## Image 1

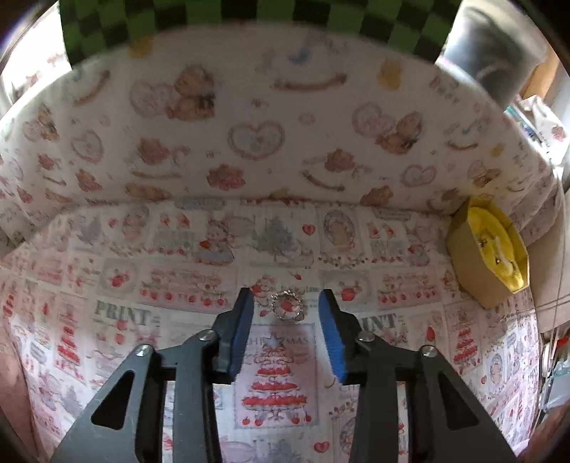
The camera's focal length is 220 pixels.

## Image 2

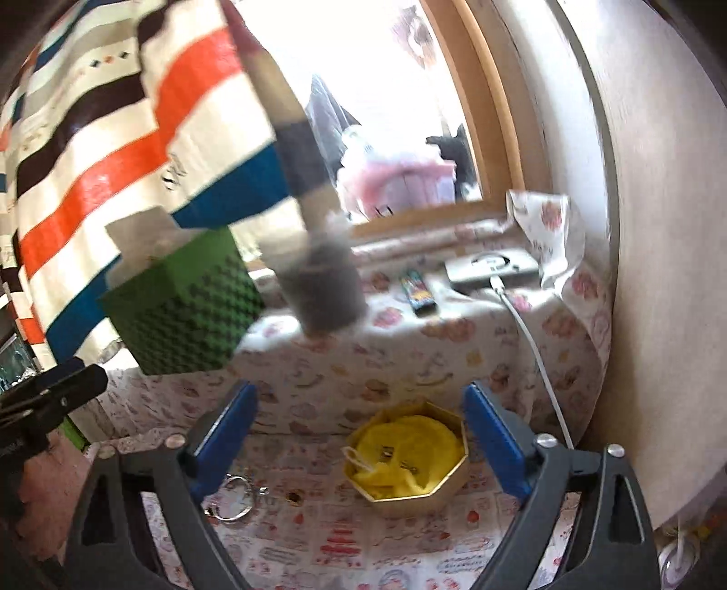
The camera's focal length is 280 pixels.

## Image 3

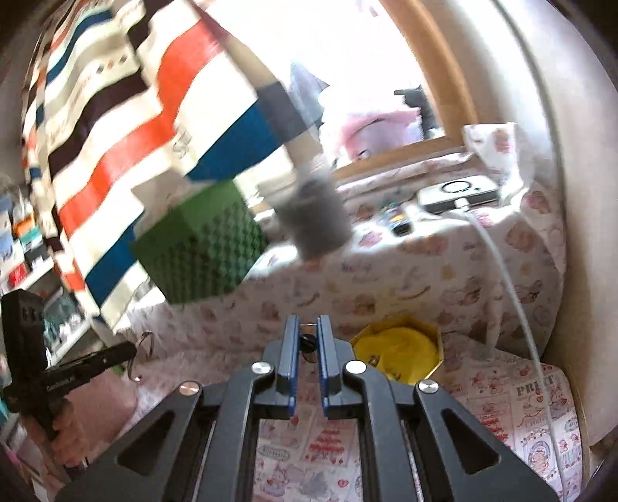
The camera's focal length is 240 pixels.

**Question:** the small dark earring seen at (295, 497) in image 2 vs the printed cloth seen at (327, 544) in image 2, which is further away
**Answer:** The small dark earring is deeper.

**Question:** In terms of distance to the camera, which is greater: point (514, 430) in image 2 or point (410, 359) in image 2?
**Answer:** Point (410, 359) in image 2 is the more distant one.

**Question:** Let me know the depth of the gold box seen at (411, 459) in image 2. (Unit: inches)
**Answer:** 9.4 inches or so.

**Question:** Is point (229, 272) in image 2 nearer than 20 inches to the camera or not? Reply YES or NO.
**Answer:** YES.

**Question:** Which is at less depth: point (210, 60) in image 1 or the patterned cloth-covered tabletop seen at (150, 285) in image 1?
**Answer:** The closer one is point (210, 60) in image 1.

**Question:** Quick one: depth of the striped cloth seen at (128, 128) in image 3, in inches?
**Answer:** 10.9 inches from the camera.

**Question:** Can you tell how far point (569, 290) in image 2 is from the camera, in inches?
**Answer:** It's roughly 7.9 inches from the lens.

